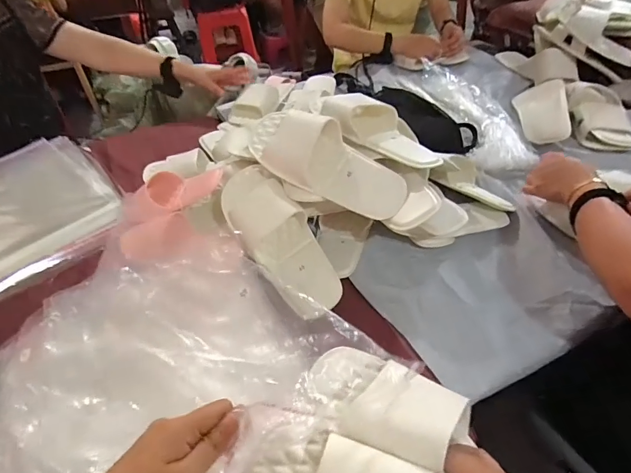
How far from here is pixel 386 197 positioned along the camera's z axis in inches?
23.70

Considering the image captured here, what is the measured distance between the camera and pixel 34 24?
0.96m

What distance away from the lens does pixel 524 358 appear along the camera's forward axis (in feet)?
1.77

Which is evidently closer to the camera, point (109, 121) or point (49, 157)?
point (49, 157)

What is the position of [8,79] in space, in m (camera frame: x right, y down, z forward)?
(-0.720, -0.369, 0.942)

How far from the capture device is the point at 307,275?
61.5 centimetres

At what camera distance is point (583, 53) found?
0.98 metres

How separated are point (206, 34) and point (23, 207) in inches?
71.33

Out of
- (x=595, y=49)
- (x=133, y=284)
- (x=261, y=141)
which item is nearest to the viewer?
(x=133, y=284)

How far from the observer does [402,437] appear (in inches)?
13.18

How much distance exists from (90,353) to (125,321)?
0.174ft

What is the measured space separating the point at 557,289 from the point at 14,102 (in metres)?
1.21

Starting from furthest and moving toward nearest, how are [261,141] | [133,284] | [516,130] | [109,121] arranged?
[109,121]
[516,130]
[261,141]
[133,284]

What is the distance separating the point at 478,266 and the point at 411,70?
0.70 m

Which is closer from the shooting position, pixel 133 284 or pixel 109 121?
pixel 133 284

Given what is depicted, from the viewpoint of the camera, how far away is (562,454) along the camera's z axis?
0.61 meters

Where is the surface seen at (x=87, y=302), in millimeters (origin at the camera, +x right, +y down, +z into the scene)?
(-312, 90, 550)

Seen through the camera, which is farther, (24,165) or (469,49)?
(469,49)

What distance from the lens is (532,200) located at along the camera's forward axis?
71.6 cm

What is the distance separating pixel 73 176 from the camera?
2.714 ft

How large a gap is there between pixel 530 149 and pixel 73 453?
2.928 ft

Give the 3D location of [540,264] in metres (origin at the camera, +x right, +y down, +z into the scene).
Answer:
(0.362, 0.045, 0.646)

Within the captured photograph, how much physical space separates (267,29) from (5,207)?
194.9 centimetres
